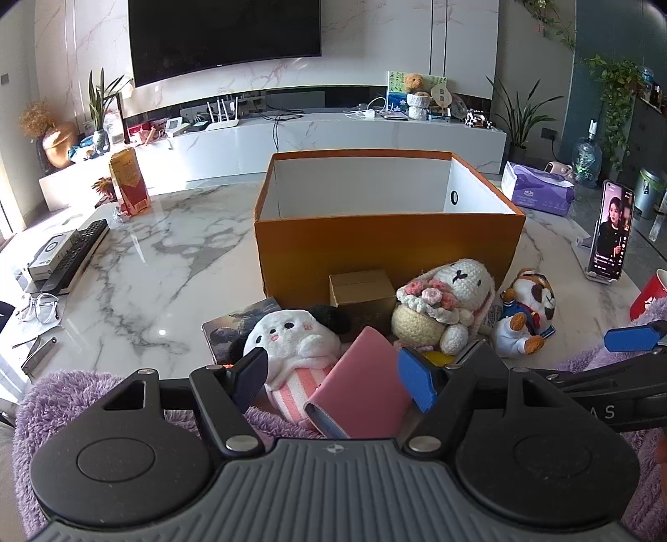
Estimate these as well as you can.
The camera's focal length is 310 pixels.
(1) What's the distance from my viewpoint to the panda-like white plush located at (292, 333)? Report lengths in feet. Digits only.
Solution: 0.8
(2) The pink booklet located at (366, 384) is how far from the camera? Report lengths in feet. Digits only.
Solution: 0.7
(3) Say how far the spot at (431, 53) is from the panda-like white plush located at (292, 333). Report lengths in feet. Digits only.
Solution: 6.8
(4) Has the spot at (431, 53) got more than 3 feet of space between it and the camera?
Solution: Yes
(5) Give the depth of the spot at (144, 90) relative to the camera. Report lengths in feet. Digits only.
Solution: 5.0
